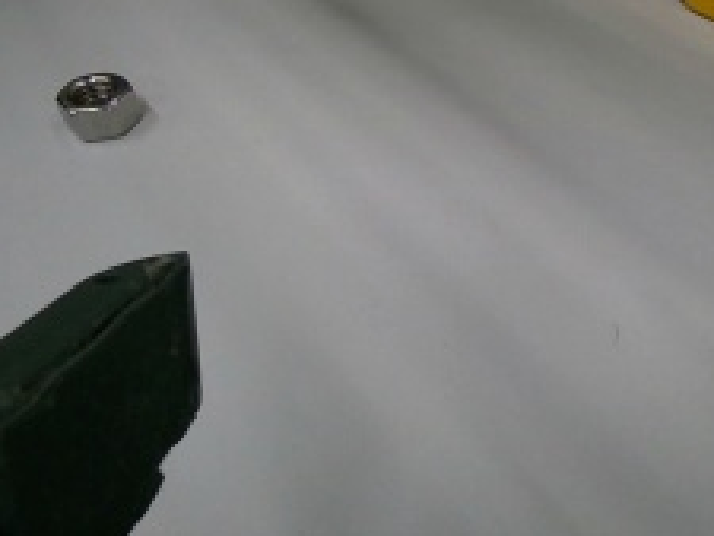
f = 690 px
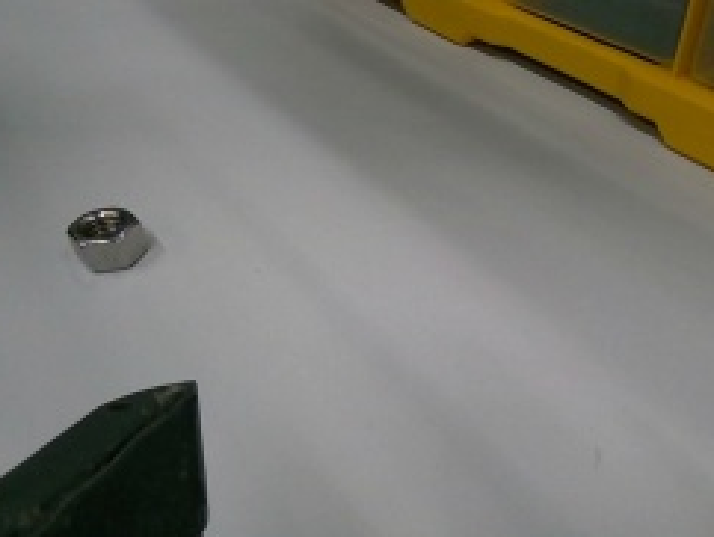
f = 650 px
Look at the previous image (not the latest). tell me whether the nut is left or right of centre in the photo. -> left
